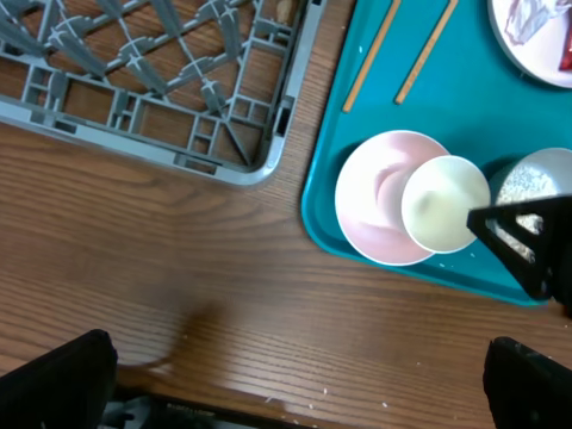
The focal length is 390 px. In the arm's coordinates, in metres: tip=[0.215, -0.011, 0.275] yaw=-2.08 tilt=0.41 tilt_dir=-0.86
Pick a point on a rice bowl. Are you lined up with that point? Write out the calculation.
Rice bowl: at (558, 157)
Where the gripper would land: (257, 229)
Gap right in the picture ≈ 0.287 m
Gap up in the picture ≈ 0.073 m
Picture right, in the arm's axes = (cos(yaw), sin(yaw)) = (cos(-2.08), sin(-2.08)) = (-0.487, -0.873)
Picture up, in the arm's axes = (-sin(yaw), cos(yaw)) = (0.873, -0.487)
Move = gap right · picture right + gap up · picture up = 0.287 · (-0.487, -0.873) + 0.073 · (0.873, -0.487) = (-0.076, -0.286) m
New position = tip + move = (0.215, -0.011) + (-0.076, -0.286) = (0.139, -0.297) m
Length of the move = √((-0.076)² + (-0.286)²) = 0.296 m
Lined up (within 0.02 m)? 0.296 ≥ 0.02, so no
